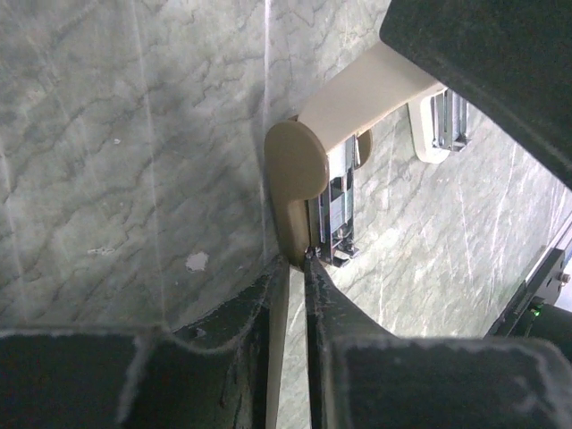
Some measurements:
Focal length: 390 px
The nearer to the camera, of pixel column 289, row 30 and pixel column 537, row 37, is pixel column 537, row 37.
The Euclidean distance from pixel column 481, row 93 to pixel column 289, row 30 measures 8.3 cm.
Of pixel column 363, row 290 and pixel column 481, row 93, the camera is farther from pixel column 363, row 290.
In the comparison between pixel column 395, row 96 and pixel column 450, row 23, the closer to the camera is pixel column 450, row 23.
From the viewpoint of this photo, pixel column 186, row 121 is 11.8 cm away.
